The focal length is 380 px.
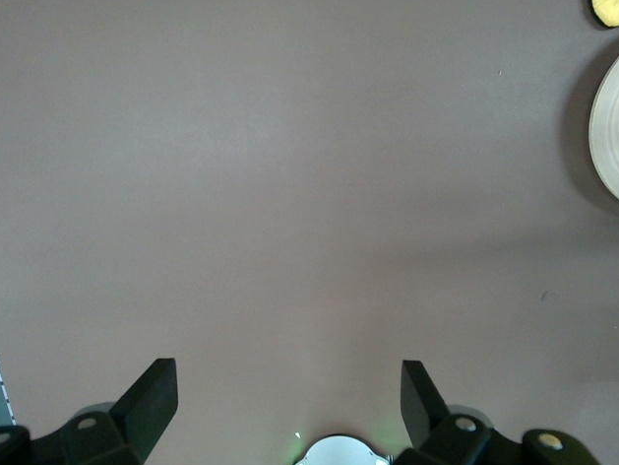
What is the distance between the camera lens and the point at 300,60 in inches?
23.77

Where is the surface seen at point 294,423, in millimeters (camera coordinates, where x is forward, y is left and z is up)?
(729, 28, -368)

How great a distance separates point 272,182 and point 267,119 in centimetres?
10.2

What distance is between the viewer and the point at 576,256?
2.085ft

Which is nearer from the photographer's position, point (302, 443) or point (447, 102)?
point (447, 102)

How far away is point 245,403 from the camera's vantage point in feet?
2.387

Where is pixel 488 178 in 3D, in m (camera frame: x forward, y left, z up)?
(0.621, -0.294, 0.088)

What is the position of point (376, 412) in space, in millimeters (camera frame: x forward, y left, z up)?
(714, -127, -341)

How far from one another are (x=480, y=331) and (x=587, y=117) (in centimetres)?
38.9

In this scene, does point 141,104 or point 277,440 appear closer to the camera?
point 141,104

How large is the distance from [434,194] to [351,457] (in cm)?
50.1

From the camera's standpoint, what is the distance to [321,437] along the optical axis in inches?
28.79

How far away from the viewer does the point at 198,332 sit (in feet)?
2.315

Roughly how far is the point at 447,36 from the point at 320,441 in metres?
0.742

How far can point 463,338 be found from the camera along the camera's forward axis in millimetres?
676

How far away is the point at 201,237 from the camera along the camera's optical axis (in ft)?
2.200

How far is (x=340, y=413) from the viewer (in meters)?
0.719

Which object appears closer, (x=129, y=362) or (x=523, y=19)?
(x=523, y=19)

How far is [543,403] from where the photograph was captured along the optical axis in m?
0.690

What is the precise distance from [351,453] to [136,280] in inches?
20.16

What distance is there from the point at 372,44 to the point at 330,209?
26.5cm
